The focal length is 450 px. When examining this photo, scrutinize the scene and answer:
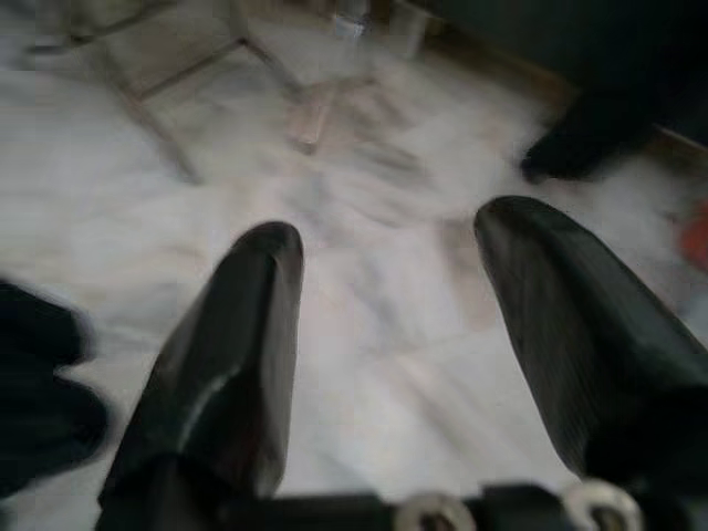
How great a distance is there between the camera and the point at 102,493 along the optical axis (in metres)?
0.067

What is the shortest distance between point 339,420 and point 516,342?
0.796m

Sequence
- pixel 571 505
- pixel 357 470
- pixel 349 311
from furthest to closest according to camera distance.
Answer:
pixel 349 311
pixel 357 470
pixel 571 505

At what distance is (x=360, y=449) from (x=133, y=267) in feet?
1.879

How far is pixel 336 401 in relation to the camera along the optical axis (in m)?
0.854

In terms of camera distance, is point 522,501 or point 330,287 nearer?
point 522,501

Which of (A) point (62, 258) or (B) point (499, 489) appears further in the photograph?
(A) point (62, 258)

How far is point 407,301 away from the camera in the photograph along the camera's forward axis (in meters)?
0.999

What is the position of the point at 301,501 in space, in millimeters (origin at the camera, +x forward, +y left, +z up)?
(60, 7, -32)

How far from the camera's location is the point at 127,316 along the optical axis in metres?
0.855

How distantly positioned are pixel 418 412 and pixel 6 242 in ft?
2.875

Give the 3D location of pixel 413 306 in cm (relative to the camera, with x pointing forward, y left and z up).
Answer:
(99.3, -12.7, -10.2)

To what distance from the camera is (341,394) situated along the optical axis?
86.1 centimetres

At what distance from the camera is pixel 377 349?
0.922m

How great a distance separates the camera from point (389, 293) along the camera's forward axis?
100.0 cm

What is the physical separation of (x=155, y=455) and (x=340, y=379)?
839mm

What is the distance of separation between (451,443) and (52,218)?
0.924 metres

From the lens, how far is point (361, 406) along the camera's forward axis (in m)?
0.857

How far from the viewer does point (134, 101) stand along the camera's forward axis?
38.29 inches

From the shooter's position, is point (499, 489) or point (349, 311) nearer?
point (499, 489)

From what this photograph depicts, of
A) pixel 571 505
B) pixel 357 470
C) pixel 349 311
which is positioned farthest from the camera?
pixel 349 311

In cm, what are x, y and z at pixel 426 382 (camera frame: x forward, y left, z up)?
(90.5, -14.2, -24.4)

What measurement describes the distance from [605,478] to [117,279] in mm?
960
